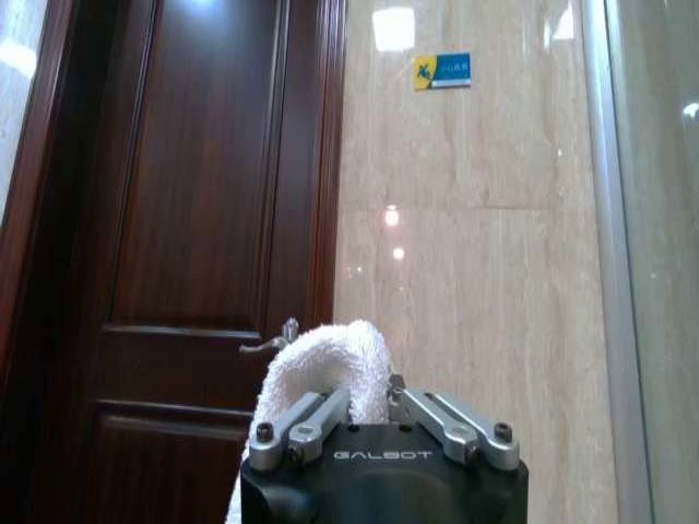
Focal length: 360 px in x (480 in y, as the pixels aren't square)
Who's closer to the camera, pixel 153,115 or pixel 301,476?
[A] pixel 153,115
[B] pixel 301,476
-> [B] pixel 301,476
Identify whichever of pixel 218,426 and pixel 639,365 lies farther from the camera.
[A] pixel 639,365
[B] pixel 218,426
-> [B] pixel 218,426
Determine whether pixel 147,166 is located at a distance greater than 200 cm from the camera.
[A] Yes
[B] No
-> [B] No
From the viewpoint of this shot, is pixel 50,395 under 160 cm away?
[A] Yes
[B] No
-> [A] Yes
At what distance from the camera does pixel 80,173 appear?
[A] 99 cm
[B] 161 cm
[C] 61 cm
[D] 263 cm
-> [A] 99 cm
Estimate how far pixel 153,115 lies from pixel 218,426 in the physical scene.
[A] 104 cm
[B] 154 cm
[C] 70 cm
[D] 47 cm
-> [C] 70 cm
